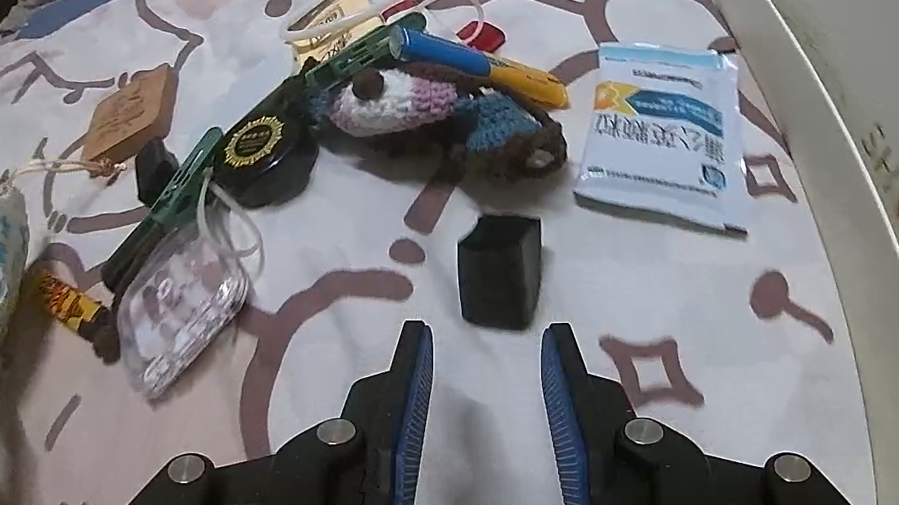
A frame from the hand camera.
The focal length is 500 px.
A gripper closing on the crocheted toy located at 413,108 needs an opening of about 3 cm.
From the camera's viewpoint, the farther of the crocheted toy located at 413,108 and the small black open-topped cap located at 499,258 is the crocheted toy.
